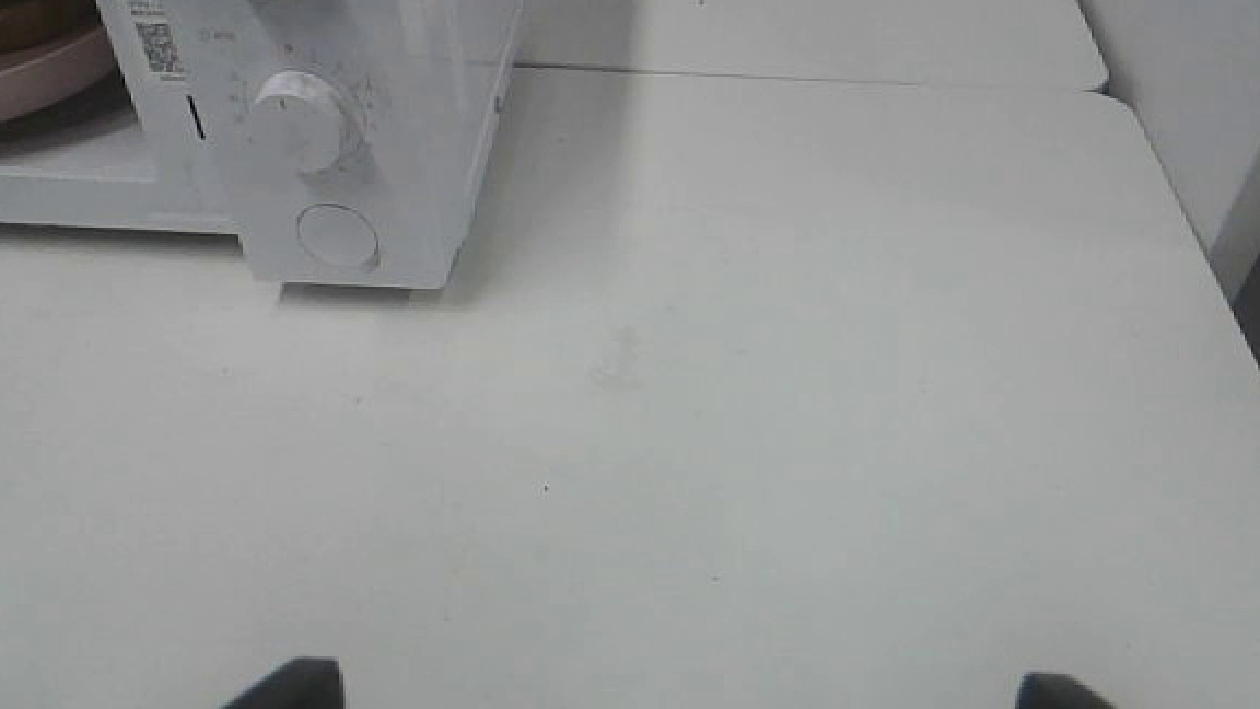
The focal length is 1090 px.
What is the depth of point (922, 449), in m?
0.476
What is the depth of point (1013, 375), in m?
0.509
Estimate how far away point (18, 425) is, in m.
0.477
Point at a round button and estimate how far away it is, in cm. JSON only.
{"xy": [335, 235], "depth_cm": 49.8}
